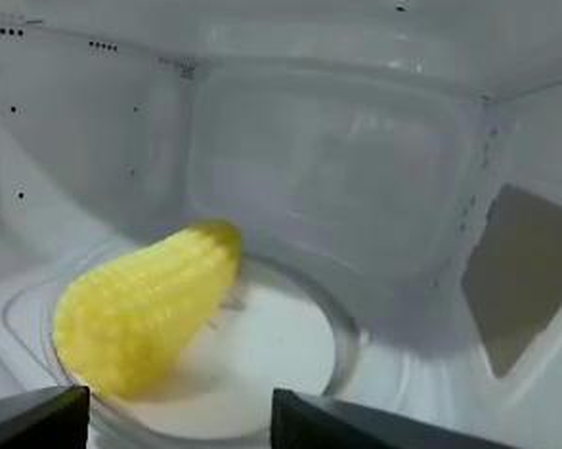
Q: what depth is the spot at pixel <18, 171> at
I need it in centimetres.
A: 13.6 cm
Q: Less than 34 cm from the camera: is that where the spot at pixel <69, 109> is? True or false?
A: true
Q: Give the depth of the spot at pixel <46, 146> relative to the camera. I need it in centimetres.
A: 15.6 cm
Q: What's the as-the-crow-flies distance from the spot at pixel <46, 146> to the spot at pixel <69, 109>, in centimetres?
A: 3.4 cm
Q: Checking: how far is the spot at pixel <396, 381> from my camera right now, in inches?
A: 7.2 in
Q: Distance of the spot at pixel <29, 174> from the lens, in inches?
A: 5.7 in
